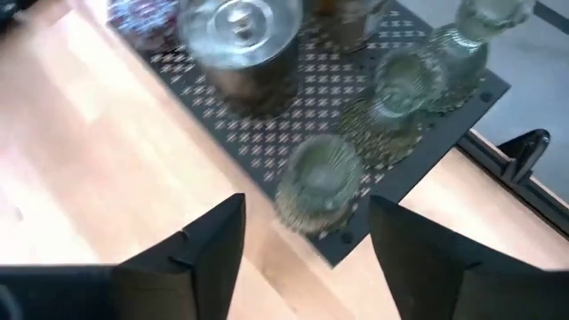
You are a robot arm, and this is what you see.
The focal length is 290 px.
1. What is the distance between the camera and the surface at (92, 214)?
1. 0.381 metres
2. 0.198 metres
1
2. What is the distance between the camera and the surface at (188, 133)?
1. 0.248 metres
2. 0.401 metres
2
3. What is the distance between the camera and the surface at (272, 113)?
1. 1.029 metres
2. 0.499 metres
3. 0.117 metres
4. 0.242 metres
4
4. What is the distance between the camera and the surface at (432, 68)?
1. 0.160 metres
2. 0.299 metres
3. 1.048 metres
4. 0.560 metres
1
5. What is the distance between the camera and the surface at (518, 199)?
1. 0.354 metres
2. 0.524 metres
1
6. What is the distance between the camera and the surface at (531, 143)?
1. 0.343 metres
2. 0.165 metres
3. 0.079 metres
1
